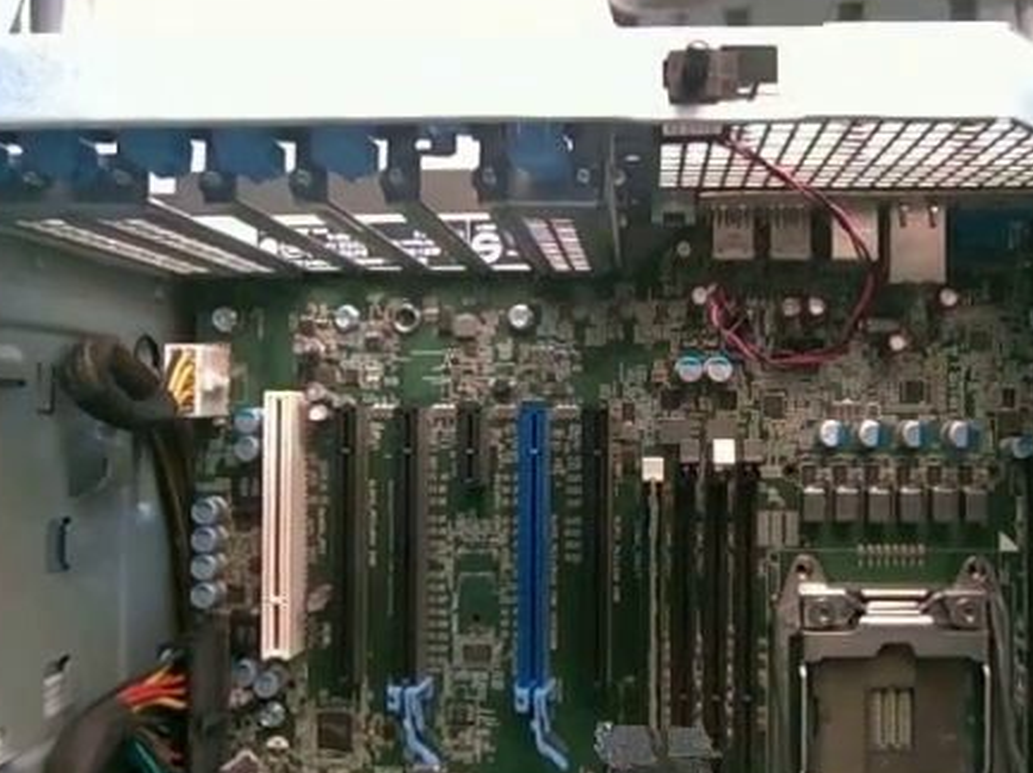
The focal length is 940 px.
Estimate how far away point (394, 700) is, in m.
0.30
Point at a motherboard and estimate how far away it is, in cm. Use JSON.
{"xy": [514, 514], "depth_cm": 31.2}
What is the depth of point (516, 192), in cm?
20.5
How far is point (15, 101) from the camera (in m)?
0.17
